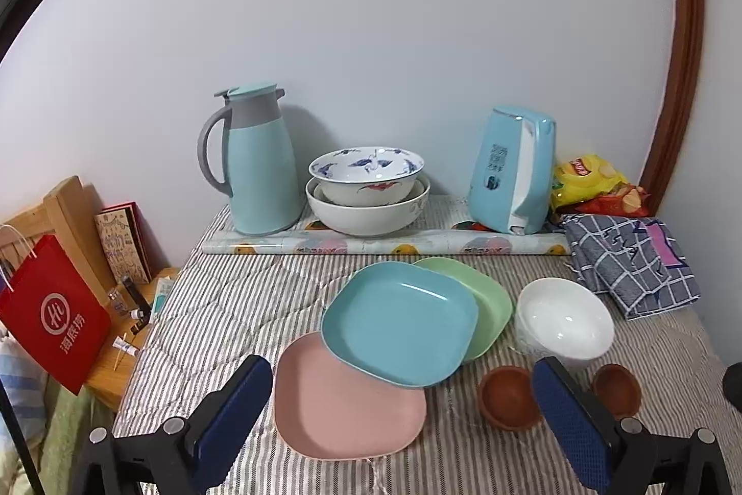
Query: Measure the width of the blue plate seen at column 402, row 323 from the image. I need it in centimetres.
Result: 14.4
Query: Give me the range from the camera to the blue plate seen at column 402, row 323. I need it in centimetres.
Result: 32.6
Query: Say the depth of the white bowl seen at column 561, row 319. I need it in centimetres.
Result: 35.5
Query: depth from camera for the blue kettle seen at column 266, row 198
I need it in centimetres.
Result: 45.3
